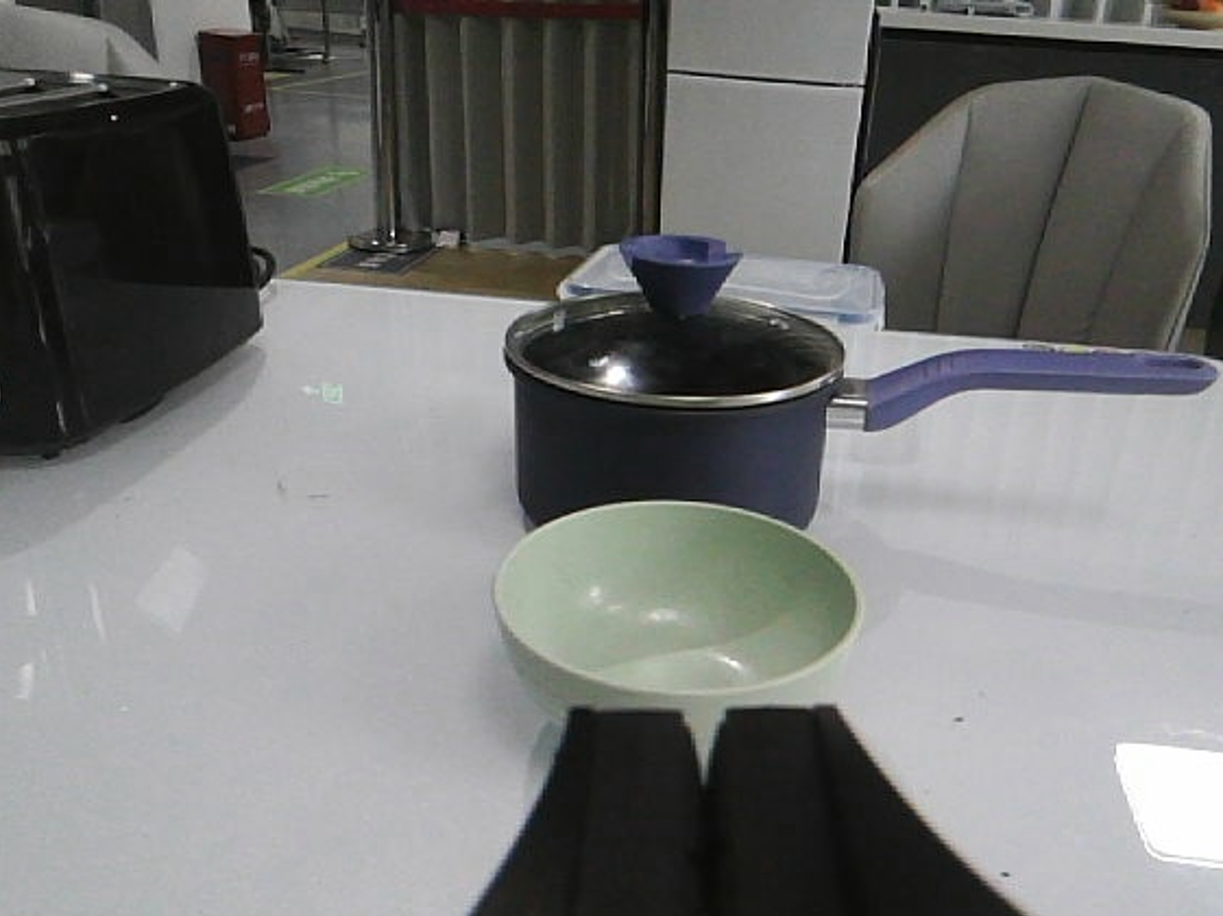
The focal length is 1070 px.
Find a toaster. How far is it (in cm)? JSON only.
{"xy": [127, 293], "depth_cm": 61.0}
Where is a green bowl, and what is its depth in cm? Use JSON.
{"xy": [698, 609], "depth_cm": 45.9}
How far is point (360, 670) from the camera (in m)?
0.436
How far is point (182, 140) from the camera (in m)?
0.651
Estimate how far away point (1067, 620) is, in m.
0.502
